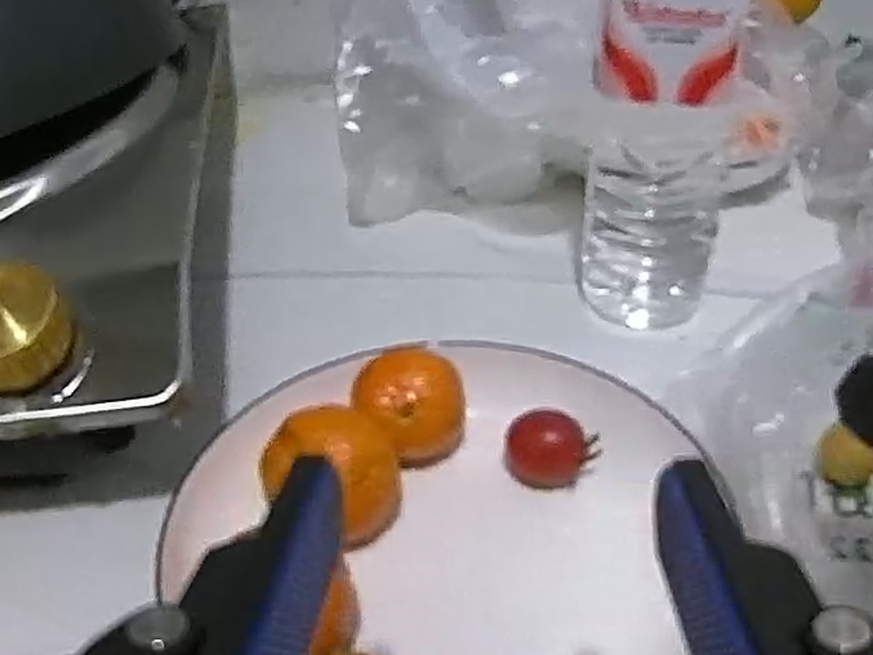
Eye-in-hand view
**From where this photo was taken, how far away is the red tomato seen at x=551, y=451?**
26.1cm

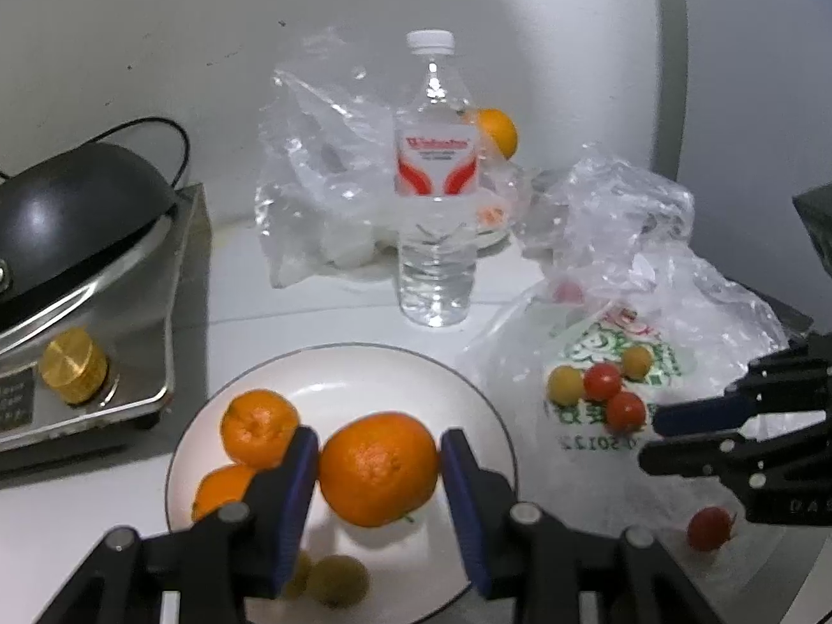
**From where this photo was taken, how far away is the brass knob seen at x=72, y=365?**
15.8cm

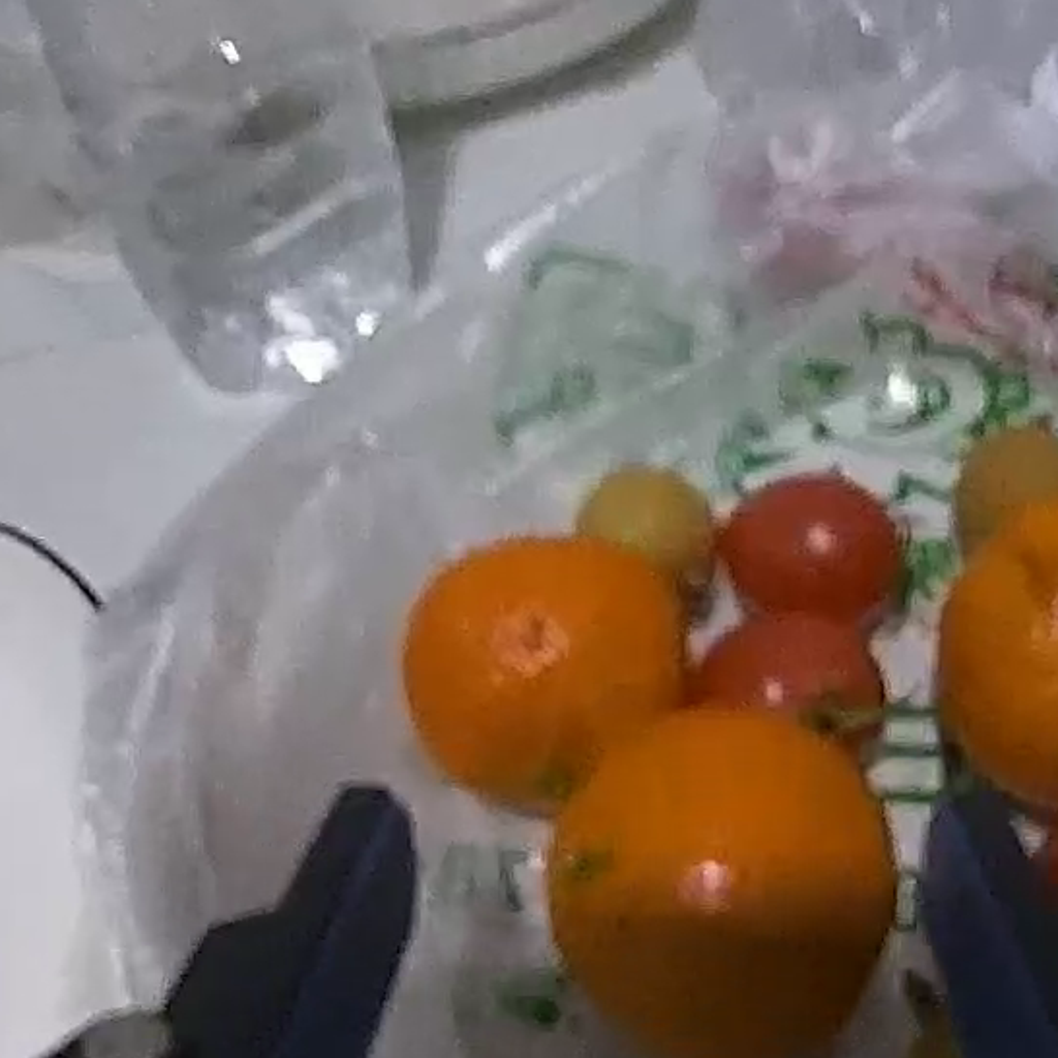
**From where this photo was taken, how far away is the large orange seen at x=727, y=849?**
12.6cm

